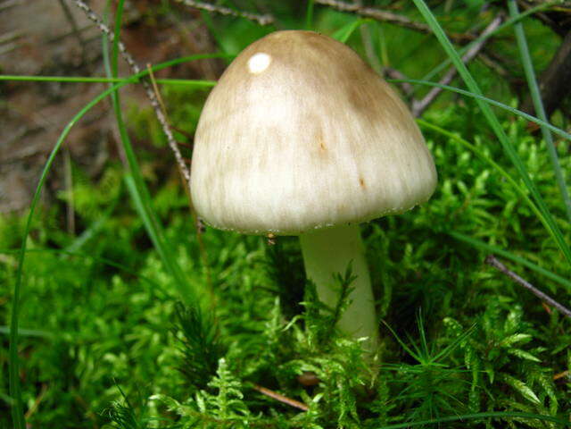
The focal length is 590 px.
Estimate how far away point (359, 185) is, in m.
0.121
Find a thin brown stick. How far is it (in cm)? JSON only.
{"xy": [453, 70], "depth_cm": 19.0}
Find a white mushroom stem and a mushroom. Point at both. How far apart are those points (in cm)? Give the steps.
White mushroom stem: pixel (335, 262), depth ≈ 15.1 cm
Mushroom: pixel (309, 159), depth ≈ 12.1 cm
Offset across the image ≈ 2.5 cm
Depth offset = 15.1 - 12.1 = 3.0 cm
Distance = √(offset across the image² + depth offset²) = √(2.5² + 3.0²) = 3.9 cm
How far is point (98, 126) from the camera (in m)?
0.238
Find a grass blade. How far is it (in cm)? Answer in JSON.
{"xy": [350, 29], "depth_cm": 16.1}
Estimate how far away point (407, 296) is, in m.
0.164
